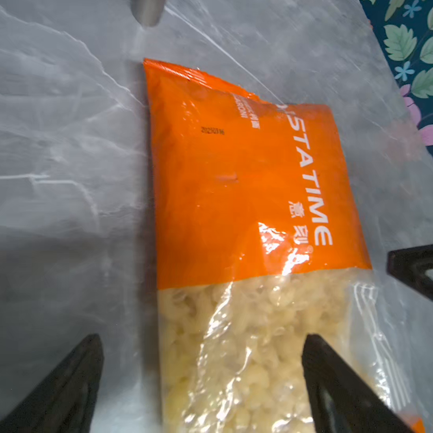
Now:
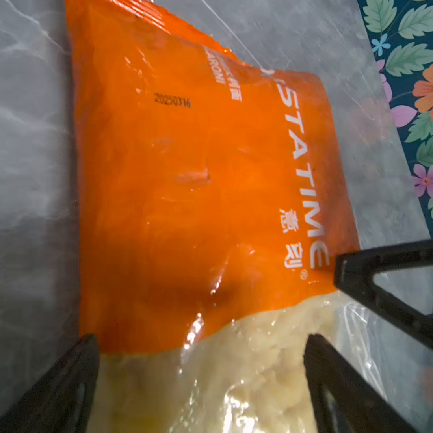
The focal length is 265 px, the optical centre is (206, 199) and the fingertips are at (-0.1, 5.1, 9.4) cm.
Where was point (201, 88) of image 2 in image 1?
[231, 121]
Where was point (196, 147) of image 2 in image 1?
[228, 159]
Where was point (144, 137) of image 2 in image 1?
[195, 154]
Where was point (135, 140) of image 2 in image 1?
[189, 156]
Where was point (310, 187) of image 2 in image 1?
[315, 187]
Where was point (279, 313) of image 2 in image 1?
[291, 277]
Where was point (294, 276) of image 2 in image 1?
[302, 249]
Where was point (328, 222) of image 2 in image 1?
[330, 212]
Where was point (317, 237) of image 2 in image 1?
[320, 223]
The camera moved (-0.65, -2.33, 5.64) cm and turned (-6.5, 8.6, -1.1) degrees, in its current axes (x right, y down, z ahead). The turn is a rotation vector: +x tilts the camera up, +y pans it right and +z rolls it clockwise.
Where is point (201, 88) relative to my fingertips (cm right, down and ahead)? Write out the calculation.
Same point in image 1: (231, 121)
Lens distortion: small
With the camera's turn undone = (231, 121) rotated by (6.5, -8.6, 1.1) degrees = (193, 87)
Parallax in x = 193 - 201 = -8 px, too small to triangulate
Depth ~ 12.8 cm
Right of the camera ~ -0.2 cm
Down from the camera ~ -5.1 cm
From the fingertips = (right, down, depth) - fingertips = (-0.2, -5.1, 12.8) - (-0.1, 5.1, 9.4) = (-0.1, -10.2, 3.4) cm
Between the fingers? no
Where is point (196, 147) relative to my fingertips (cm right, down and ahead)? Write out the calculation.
Same point in image 1: (228, 159)
Lens distortion: small
With the camera's turn undone = (228, 159) rotated by (6.5, -8.6, 1.1) degrees = (189, 128)
Parallax in y = 128 - 147 = -19 px
Pixels from centre = 128 - 199 = -71 px
Depth = (focal length * move down - pixels from centre * move ahead) / parallax = (265 * (-2.33) - (-71) * 5.64) / (-19) = (-617.45 - (-400.44)) / (-19) = -217.01 / (-19) = 11.4 cm
Right of the camera = (x - centre x) * depth / focal length = (196 - 206) * 11.4 / 265 = -0.4 cm
Down from the camera = (y - centre y) * depth / focal length = (147 - 199) * 11.4 / 265 = -2.2 cm
From the fingertips = (right, down, depth) - fingertips = (-0.4, -2.2, 11.4) - (-0.1, 5.1, 9.4) = (-0.3, -7.3, 2.0) cm
Between the fingers? no
